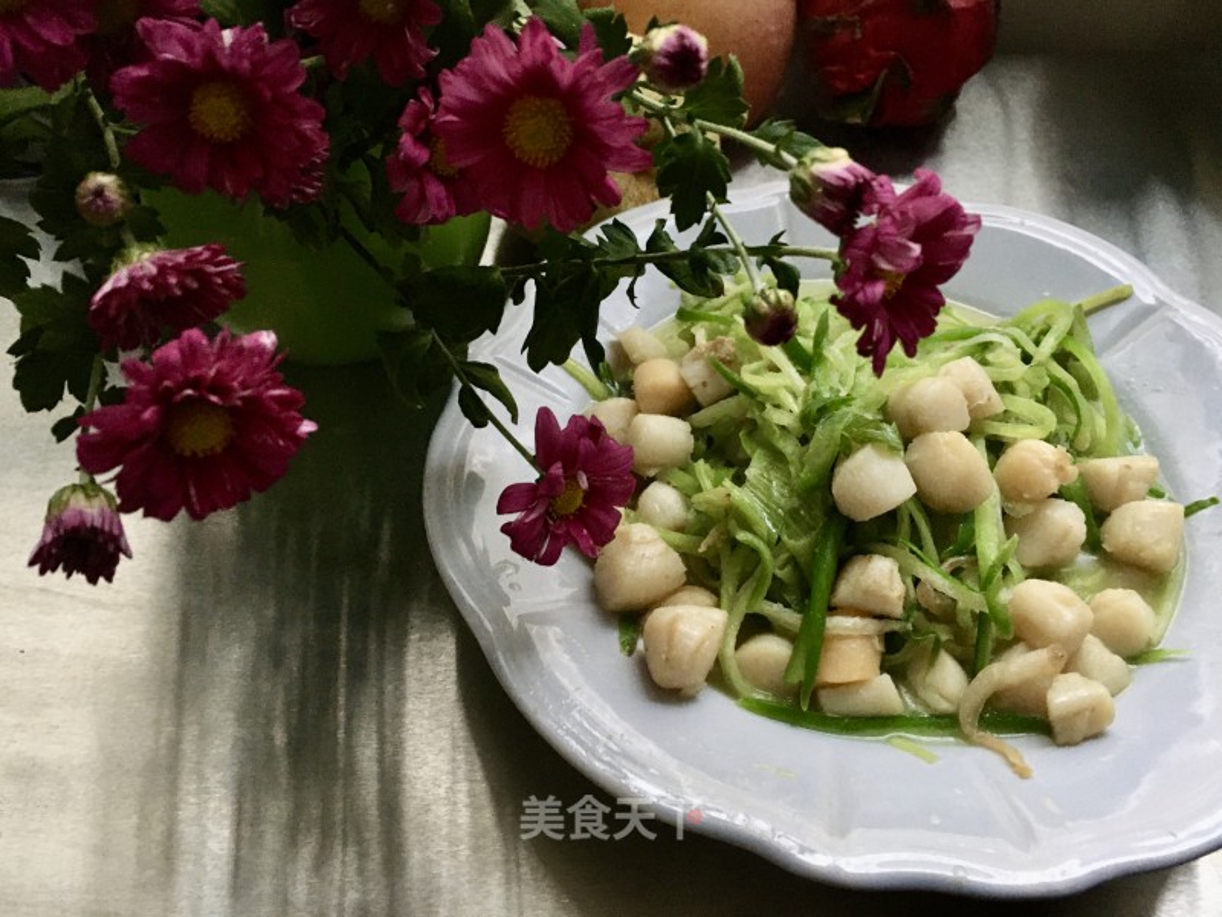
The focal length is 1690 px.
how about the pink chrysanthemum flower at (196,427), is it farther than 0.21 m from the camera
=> Yes
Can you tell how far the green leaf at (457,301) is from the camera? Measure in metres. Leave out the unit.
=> 0.480
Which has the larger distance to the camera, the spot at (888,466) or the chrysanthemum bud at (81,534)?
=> spot at (888,466)
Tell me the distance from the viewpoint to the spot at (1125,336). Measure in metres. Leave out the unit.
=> 0.680
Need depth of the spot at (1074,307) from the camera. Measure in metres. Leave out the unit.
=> 0.675
